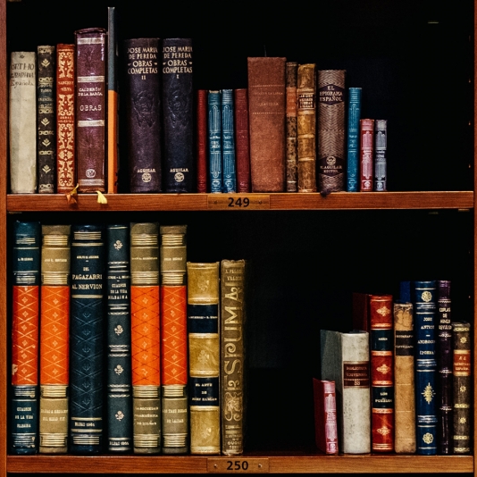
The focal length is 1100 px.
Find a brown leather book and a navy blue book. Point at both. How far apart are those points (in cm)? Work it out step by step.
Brown leather book: at (267, 122), depth ≈ 128.2 cm
Navy blue book: at (87, 340), depth ≈ 127.7 cm
Difference across the image ≈ 33.0 cm
Depth difference = 128.2 - 127.7 = 0.5 cm
Straight-line distance = √(difference across the image² + depth difference²) = √(33.0² + 0.5²) = 33.0 cm
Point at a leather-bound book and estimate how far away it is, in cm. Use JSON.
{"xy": [25, 338], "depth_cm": 127.8}
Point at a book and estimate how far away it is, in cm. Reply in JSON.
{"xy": [232, 354], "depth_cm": 127.5}
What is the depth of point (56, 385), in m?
1.28
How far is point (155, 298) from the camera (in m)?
1.28
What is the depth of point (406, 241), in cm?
149.1
